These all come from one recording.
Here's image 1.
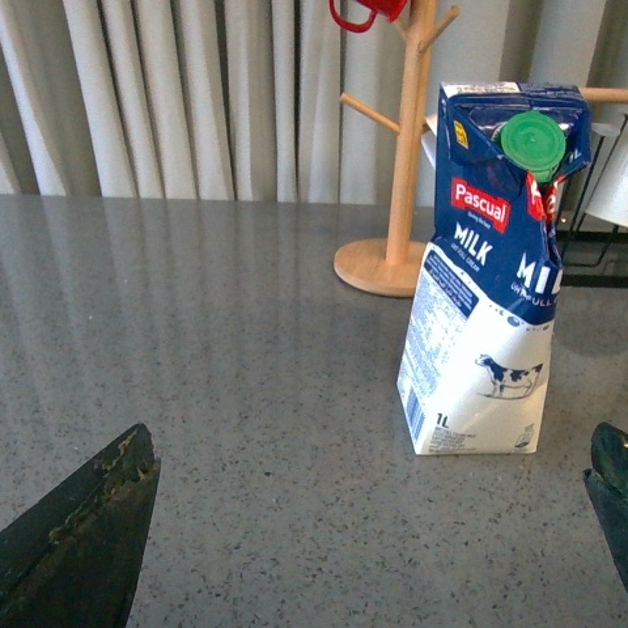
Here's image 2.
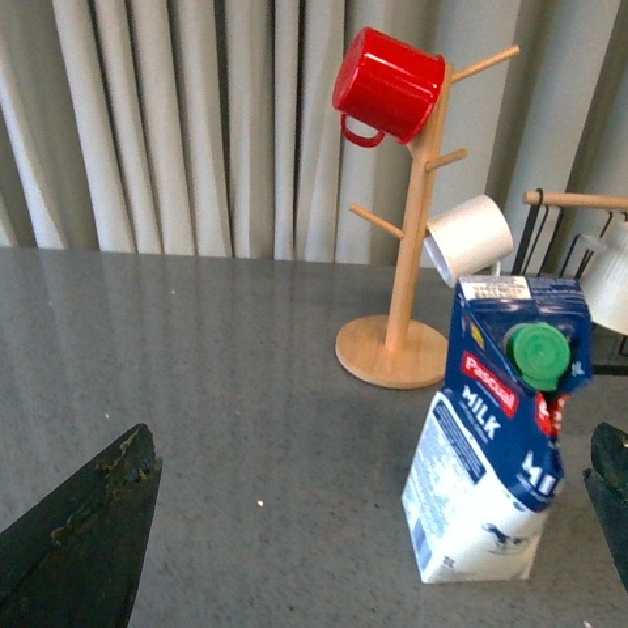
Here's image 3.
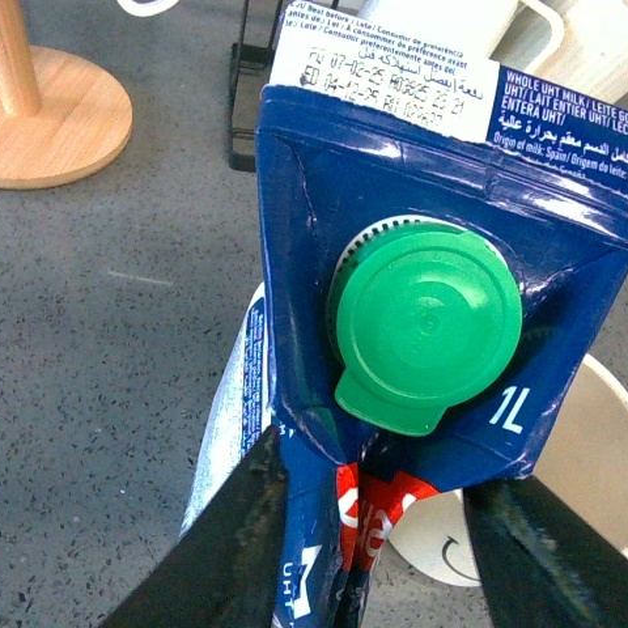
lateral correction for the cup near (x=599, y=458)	Right.
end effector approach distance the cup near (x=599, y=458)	8.1 cm.
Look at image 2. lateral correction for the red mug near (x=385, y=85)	Right 4.4 cm.
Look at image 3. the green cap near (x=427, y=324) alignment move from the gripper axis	Right 0.8 cm and up 3.0 cm.
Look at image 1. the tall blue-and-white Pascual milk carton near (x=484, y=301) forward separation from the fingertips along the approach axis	15.4 cm.
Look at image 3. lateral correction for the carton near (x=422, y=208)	Right 0.8 cm.
